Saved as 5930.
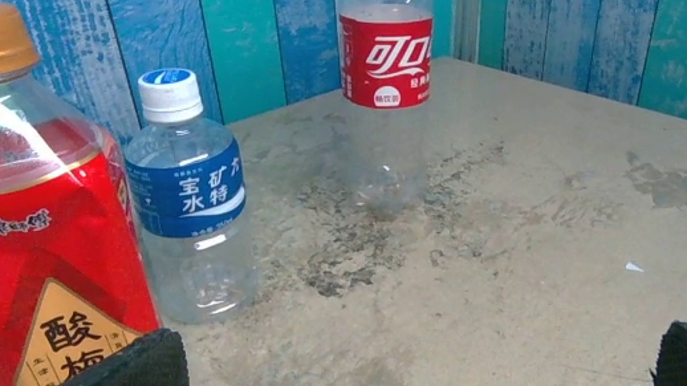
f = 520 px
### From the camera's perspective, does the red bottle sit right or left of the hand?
left

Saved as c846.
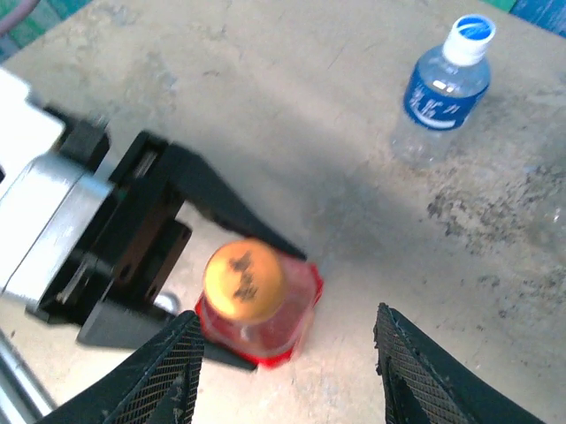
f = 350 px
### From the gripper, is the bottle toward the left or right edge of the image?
right

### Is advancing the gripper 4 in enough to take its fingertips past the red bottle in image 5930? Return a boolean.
true

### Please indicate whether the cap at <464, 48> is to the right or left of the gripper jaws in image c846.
right

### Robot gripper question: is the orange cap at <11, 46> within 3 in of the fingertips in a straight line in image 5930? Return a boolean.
false

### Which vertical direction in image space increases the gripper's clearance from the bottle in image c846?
down

